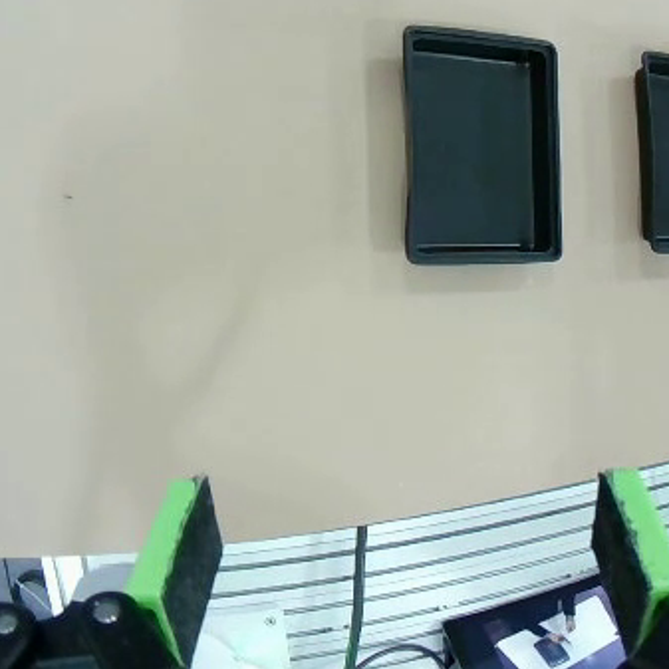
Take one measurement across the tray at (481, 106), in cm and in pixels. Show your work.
Actual span ~ 12.7 cm
Edge pixels: (410, 145), (557, 143)
Span in the image = sqrt((557 - 410)**2 + (145 - 143)**2) = 147 px
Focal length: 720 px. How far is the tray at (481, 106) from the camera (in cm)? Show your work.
Depth = focal length * actual span / span in the image = 720 * 12.7 / 147 = 62.2 cm
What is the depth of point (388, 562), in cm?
72.1
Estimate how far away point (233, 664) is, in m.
0.629
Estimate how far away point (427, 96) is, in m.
0.578
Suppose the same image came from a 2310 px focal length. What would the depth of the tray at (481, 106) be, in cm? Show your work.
Depth = focal length * actual span / span in the image = 2310 * 12.7 / 147 = 199.6 cm
